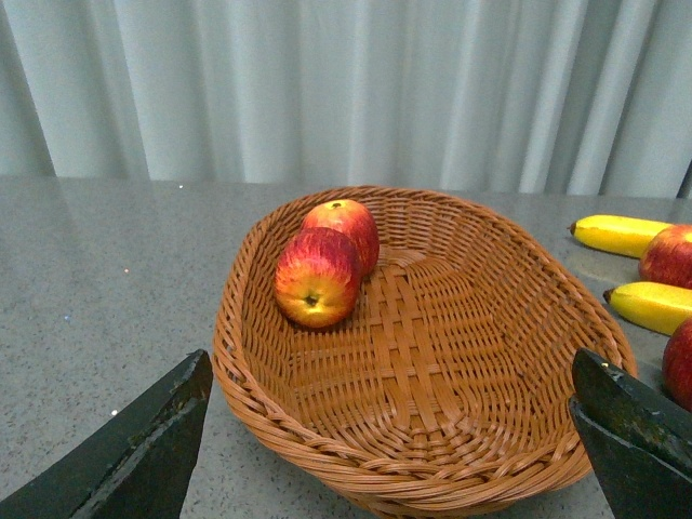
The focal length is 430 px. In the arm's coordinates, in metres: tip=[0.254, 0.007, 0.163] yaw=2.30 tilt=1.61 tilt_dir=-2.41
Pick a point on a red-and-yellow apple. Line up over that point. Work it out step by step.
Red-and-yellow apple: pixel (666, 258)
Spot straight below the gripper: below the image
Error right in the image ≈ 0.277 m
Error up in the image ≈ 0.254 m
Image right, in the arm's axes = (cos(yaw), sin(yaw)) = (cos(2.30), sin(2.30)) = (-0.666, 0.746)
Image up, in the arm's axes = (-sin(yaw), cos(yaw)) = (-0.746, -0.666)
Move = error right * image right + error up * image up = 0.277 * (-0.666, 0.746) + 0.254 * (-0.746, -0.666) = (-0.374, 0.037) m
New position = tip + move = (0.254, 0.007) + (-0.374, 0.037) = (-0.120, 0.044) m
Length of the move = sqrt((-0.374)^2 + 0.037^2) = 0.376 m
Lined up already (within 0.02 m)? 0.376 >= 0.02, so no
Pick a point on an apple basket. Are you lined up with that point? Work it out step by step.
Apple basket: pixel (424, 406)
Spot straight below the gripper: below the image
Error right in the image ≈ 0.043 m
Error up in the image ≈ 0.114 m
Image right, in the arm's axes = (cos(yaw), sin(yaw)) = (cos(2.30), sin(2.30)) = (-0.666, 0.746)
Image up, in the arm's axes = (-sin(yaw), cos(yaw)) = (-0.746, -0.666)
Move = error right * image right + error up * image up = 0.043 * (-0.666, 0.746) + 0.114 * (-0.746, -0.666) = (-0.114, -0.044) m
New position = tip + move = (0.254, 0.007) + (-0.114, -0.044) = (0.140, -0.037) m
Length of the move = sqrt((-0.114)^2 + (-0.044)^2) = 0.122 m
Lined up (within 0.02 m)? 0.122 >= 0.02, so no
